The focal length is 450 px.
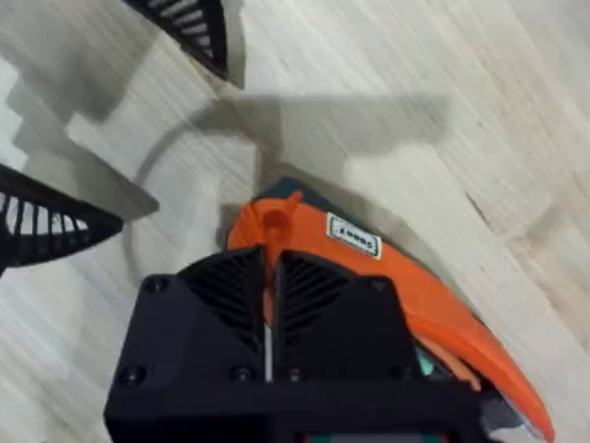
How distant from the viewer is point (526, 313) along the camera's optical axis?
0.34 meters

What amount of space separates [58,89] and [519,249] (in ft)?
1.11

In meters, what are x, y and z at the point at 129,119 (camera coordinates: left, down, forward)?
(0.111, -0.068, 0.293)

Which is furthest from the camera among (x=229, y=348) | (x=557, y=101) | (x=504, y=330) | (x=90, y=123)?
(x=504, y=330)

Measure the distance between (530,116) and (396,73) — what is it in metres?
0.10

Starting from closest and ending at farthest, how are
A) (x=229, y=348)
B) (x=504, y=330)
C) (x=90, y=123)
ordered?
(x=229, y=348)
(x=90, y=123)
(x=504, y=330)

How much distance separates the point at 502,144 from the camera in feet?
1.04

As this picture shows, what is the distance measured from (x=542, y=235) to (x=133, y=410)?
0.31 m

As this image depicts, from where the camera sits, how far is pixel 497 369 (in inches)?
9.28

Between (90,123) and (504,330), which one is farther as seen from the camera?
(504,330)

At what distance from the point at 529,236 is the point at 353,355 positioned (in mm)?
250

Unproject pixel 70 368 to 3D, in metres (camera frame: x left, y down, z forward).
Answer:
(0.168, 0.110, 0.327)

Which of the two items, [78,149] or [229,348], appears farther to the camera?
[78,149]

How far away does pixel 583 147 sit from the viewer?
0.32 meters

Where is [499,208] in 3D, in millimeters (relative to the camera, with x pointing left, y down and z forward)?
(-143, -9, 327)

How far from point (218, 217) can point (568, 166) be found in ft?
0.81

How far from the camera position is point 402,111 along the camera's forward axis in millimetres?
307

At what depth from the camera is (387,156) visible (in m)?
0.31

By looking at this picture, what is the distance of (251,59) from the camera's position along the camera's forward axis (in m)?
0.29

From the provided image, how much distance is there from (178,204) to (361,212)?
128 mm

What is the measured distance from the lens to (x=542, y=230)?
333 mm

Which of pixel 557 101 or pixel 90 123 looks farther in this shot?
pixel 557 101

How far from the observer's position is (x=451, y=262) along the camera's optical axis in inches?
13.09
